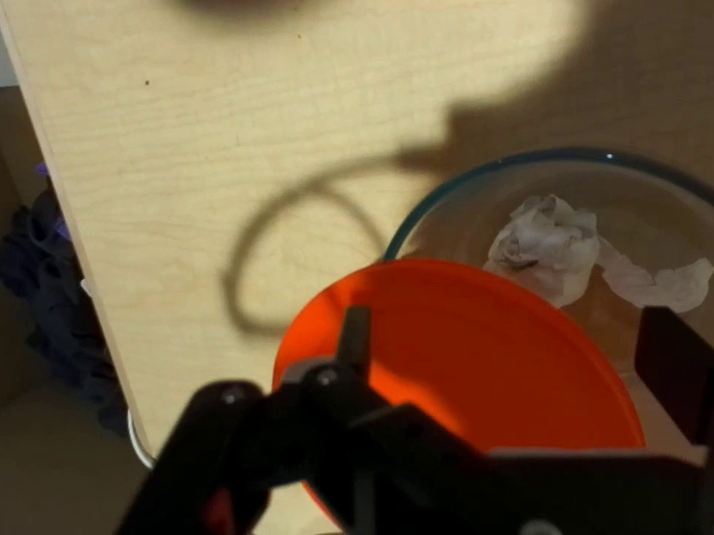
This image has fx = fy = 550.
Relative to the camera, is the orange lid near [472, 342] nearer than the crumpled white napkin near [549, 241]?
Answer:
Yes.
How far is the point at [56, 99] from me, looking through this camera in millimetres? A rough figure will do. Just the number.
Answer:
381
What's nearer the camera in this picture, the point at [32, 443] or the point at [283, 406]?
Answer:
point at [283, 406]
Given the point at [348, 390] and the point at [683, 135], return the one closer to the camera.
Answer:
point at [348, 390]
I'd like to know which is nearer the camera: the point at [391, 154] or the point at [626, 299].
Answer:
point at [626, 299]
